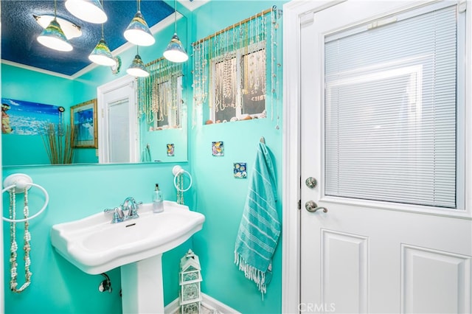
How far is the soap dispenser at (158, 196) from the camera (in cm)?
140.0
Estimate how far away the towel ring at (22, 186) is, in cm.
90.6
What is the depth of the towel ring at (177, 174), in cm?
157.5
